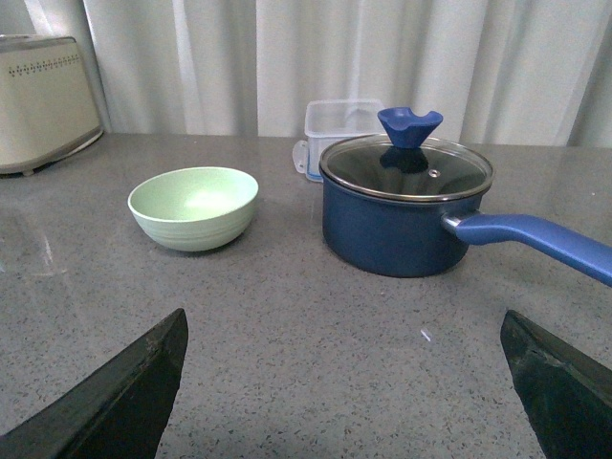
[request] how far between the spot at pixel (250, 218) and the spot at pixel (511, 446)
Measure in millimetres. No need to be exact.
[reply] 291 mm
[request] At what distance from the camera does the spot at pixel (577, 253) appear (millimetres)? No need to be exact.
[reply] 235 mm
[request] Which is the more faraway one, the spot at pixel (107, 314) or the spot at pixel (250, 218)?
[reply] the spot at pixel (250, 218)
